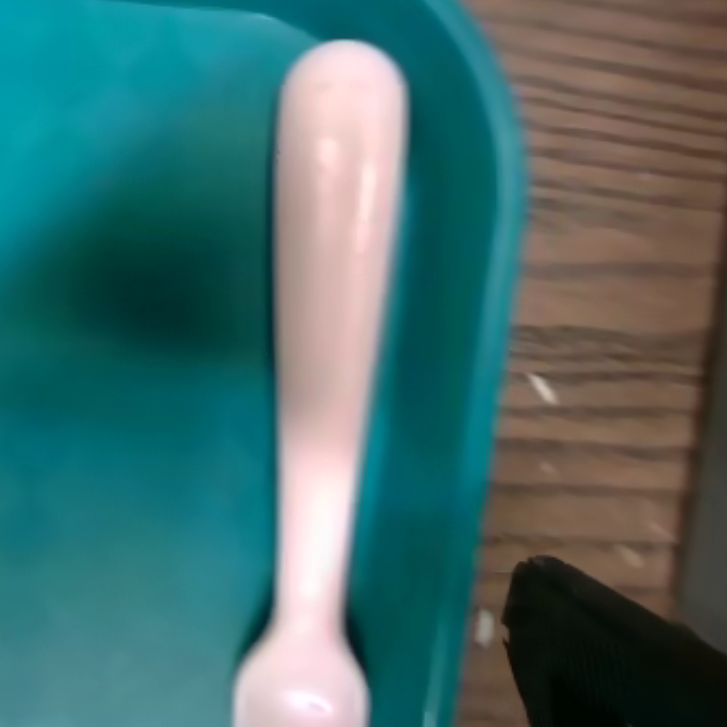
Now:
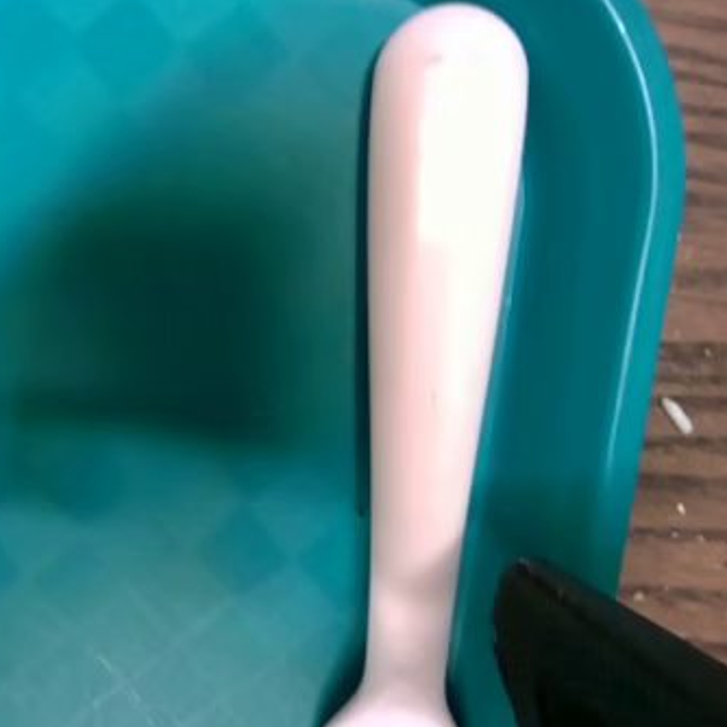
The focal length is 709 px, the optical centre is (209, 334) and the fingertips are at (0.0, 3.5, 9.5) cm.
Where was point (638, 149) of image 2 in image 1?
[490, 162]
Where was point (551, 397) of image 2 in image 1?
[427, 374]
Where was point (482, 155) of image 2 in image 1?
[367, 168]
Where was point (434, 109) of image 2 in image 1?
[327, 129]
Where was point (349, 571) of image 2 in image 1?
[262, 521]
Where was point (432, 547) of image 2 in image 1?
[330, 502]
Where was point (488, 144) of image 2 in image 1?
[372, 158]
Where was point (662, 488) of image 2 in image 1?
[531, 451]
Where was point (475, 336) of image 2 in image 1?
[363, 323]
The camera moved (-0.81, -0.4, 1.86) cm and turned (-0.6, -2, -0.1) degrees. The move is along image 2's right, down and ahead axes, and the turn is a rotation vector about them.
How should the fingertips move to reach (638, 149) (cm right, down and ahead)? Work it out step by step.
Same point in image 1: (490, 162)
Lens distortion: small
Without the rotation = (490, 162) rotated by (0.6, 2, 0.1) degrees = (520, 152)
Parallax in x = 520 - 638 = -118 px
Pixels from centre = 520 - 209 = 311 px
Depth = (focal length × move right - pixels from centre × move ahead) / parallax = (709 × (-0.81) - 311 × 1.86) / (-118) = (-574.29 - 578.46) / (-118) = -1152.75 / (-118) = 9.8 cm
Right of the camera = (x - centre x) × depth / focal length = (638 - 209) × 9.8 / 709 = 5.9 cm
Down from the camera = (y - centre y) × depth / focal length = (149 - 334) × 9.8 / 709 = -2.6 cm
Offset = (right, down, depth) - fingertips = (5.9, -2.6, 9.8) - (0.0, 3.5, 9.5) = (5.9, -6.1, 0.3) cm
Between the fingers? no
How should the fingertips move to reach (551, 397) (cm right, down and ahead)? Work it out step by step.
Same point in image 1: (427, 374)
Lens distortion: small
Without the rotation = (427, 374) rotated by (0.6, 2, 0.1) degrees = (454, 367)
Parallax in x = 454 - 551 = -97 px
Pixels from centre = 454 - 209 = 245 px
Depth = (focal length × move right - pixels from centre × move ahead) / parallax = (709 × (-0.81) - 245 × 1.86) / (-97) = (-574.29 - 455.7) / (-97) = -1029.99 / (-97) = 10.6 cm
Right of the camera = (x - centre x) × depth / focal length = (551 - 209) × 10.6 / 709 = 5.1 cm
Down from the camera = (y - centre y) × depth / focal length = (397 - 334) × 10.6 / 709 = 0.9 cm
Offset = (right, down, depth) - fingertips = (5.1, 0.9, 10.6) - (0.0, 3.5, 9.5) = (5.1, -2.6, 1.1) cm
Between the fingers? no
